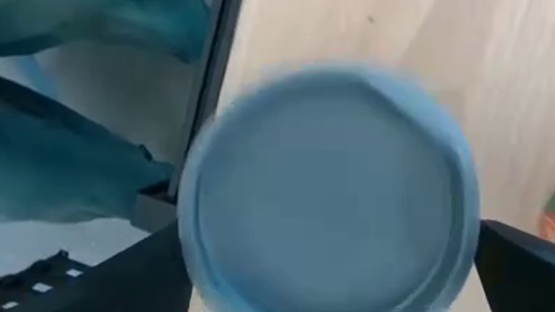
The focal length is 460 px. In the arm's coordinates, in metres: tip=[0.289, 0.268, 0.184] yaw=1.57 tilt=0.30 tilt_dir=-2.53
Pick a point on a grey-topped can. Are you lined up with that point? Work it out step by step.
Grey-topped can: pixel (331, 212)
Spot straight below the gripper: (344, 234)
Offset right in the image ≈ -0.003 m
Offset up in the image ≈ 0.006 m
Image right, in the arm's axes = (cos(yaw), sin(yaw)) = (cos(1.57), sin(1.57)) = (0.001, 1.000)
Image up, in the arm's axes = (-sin(yaw), cos(yaw)) = (-1.000, 0.001)
Move = offset right · image right + offset up · image up = -0.003 · (0.001, 1.000) + 0.006 · (-1.000, 0.001) = (-0.006, -0.003) m
New position = tip + move = (0.289, 0.268) + (-0.006, -0.003) = (0.283, 0.265) m
Length of the move = √((-0.006)² + (-0.003)²) = 0.007 m
Lined up (within 0.02 m)? 0.007 < 0.02, so yes
